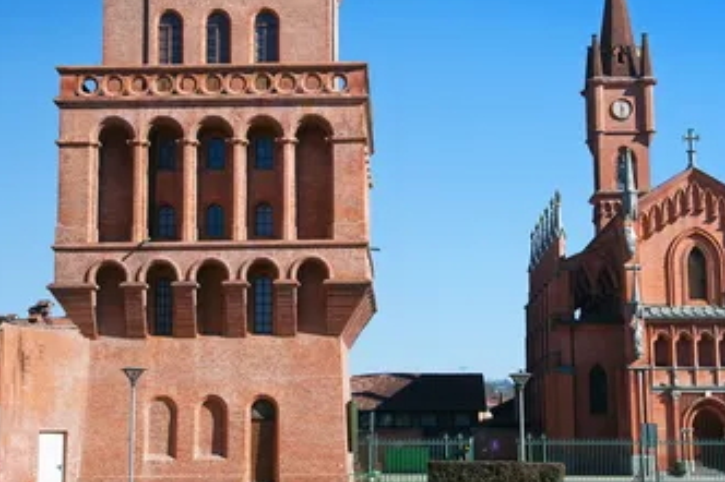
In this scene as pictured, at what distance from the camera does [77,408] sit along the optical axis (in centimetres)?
4314

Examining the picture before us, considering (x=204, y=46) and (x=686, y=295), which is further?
(x=686, y=295)

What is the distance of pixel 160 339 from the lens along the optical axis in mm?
44157

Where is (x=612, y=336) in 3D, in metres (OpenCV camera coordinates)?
(13.45, 5.16, 75.85)

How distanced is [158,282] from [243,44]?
8445mm

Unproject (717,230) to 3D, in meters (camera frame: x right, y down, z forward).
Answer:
(19.02, -0.59, 75.23)

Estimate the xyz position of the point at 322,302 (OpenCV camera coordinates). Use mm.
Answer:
(-1259, 1896, 43788)

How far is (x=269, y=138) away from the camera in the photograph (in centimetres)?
4554

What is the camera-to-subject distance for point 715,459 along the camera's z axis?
239ft

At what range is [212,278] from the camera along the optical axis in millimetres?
44369

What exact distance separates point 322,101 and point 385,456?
91.7ft

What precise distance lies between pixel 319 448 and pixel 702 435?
3542 cm

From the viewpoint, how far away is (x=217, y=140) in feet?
150

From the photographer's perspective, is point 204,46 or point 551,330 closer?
point 204,46

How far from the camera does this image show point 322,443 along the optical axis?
43.3 meters

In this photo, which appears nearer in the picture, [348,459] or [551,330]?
[348,459]

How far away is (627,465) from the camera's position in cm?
7186

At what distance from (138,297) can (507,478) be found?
42.6 feet

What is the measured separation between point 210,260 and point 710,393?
37408 mm

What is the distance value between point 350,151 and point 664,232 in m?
35.5

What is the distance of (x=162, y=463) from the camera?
142 ft
